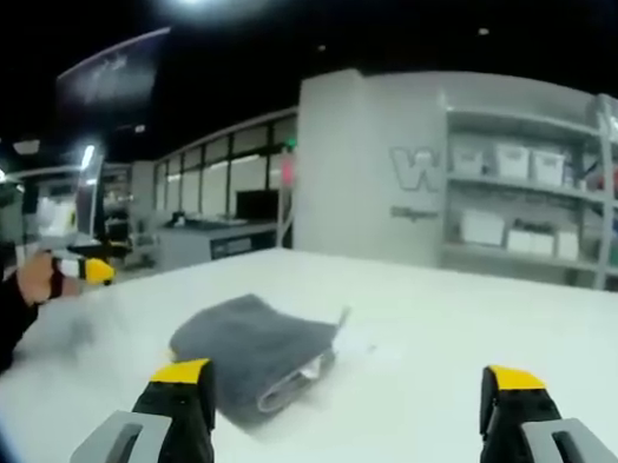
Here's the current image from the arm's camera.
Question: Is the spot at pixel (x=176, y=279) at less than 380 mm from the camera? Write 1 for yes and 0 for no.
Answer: 0

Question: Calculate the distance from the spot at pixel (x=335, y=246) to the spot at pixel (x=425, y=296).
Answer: ~2192 mm.

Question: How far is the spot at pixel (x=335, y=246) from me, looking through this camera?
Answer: ~2740 mm.

